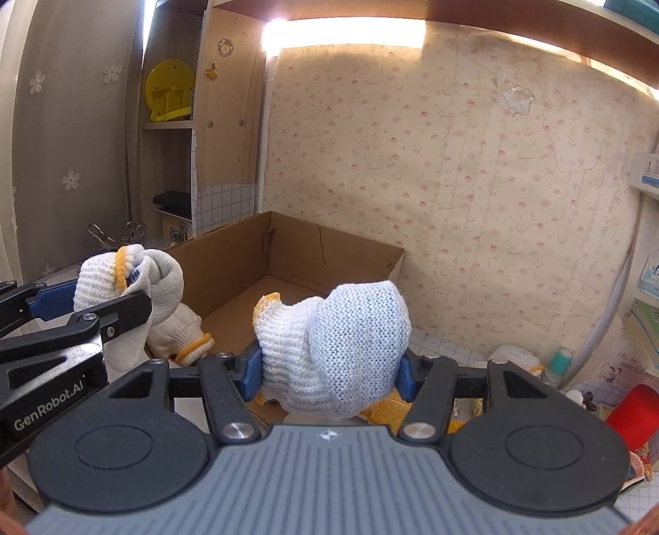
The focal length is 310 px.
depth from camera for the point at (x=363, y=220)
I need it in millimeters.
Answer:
Around 444 mm
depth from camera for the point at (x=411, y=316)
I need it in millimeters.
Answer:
Around 461 mm
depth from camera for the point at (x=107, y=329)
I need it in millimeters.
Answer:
Around 110 mm
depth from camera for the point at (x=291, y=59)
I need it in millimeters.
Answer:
Around 402 mm
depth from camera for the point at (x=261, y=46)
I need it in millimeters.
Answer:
Around 400 mm
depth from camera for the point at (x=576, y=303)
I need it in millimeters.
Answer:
Around 311 mm
